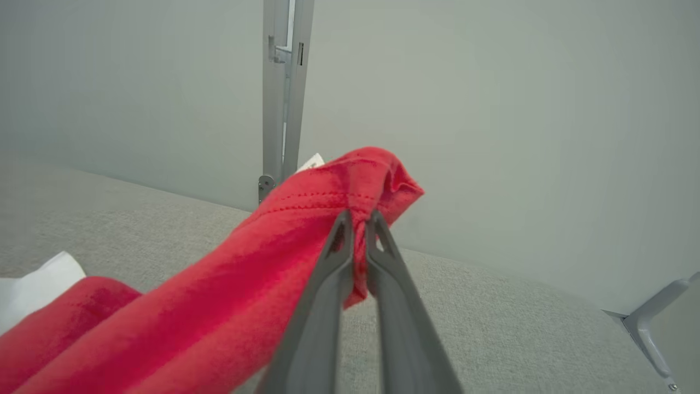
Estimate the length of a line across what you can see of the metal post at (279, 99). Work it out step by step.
Physical size ≈ 7.6 cm
Edge pixels: (262, 99), (304, 100)
Apparent size = √((304 − 262)² + (100 − 99)²) = 42 px
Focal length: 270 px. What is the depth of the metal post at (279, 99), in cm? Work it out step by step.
Distance from the camera = focal length × physical size ÷ apparent size = 270 × 7.6 ÷ 42 = 48.9 cm
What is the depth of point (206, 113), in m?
0.52
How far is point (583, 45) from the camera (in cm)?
38.9
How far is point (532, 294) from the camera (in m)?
0.30
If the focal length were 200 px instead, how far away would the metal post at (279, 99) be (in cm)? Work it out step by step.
Distance from the camera = focal length × physical size ÷ apparent size = 200 × 7.6 ÷ 42 = 36.2 cm
